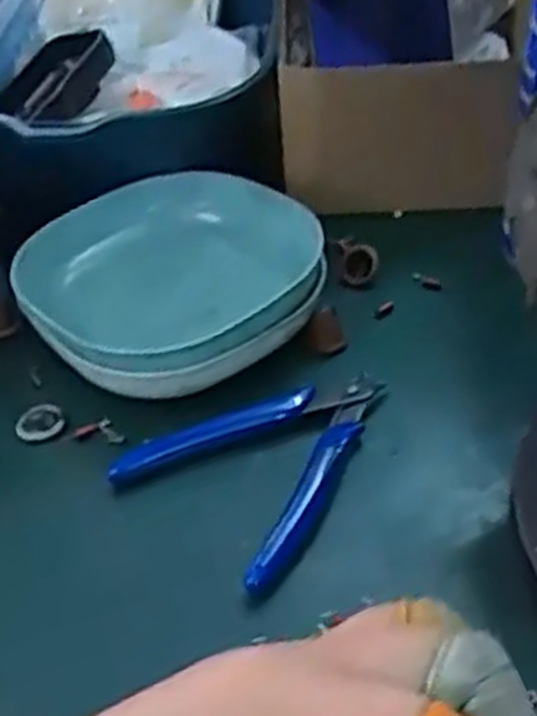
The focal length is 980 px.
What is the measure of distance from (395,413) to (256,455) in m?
0.06

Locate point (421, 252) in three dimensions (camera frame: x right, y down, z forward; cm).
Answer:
(7.7, -5.2, 49.5)

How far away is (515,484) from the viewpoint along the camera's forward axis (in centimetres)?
37.8

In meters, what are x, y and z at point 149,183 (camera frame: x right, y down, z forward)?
(-0.060, -0.088, 0.504)

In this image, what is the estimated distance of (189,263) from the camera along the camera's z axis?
47.8 centimetres

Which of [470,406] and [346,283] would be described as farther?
[346,283]

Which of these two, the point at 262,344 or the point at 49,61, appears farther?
the point at 49,61

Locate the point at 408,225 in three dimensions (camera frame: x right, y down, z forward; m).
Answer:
(0.072, -0.068, 0.512)

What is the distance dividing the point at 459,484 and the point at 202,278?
0.536 feet

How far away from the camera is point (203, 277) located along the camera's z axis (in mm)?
471

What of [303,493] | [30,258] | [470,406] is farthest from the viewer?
[30,258]

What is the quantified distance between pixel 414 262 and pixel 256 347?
0.11 meters

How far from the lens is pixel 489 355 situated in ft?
1.44

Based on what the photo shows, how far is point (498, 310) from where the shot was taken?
1.502 ft

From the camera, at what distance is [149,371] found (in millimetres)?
408

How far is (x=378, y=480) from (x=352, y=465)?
0.01 m

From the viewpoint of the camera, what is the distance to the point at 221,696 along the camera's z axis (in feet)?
0.63

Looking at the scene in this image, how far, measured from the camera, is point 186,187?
0.50 metres

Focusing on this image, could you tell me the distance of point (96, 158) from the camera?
495 mm

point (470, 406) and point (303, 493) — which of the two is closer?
point (303, 493)

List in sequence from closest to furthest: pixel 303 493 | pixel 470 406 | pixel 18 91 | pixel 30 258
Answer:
1. pixel 303 493
2. pixel 470 406
3. pixel 30 258
4. pixel 18 91

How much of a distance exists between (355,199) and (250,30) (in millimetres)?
145

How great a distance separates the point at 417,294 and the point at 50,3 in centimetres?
28.5
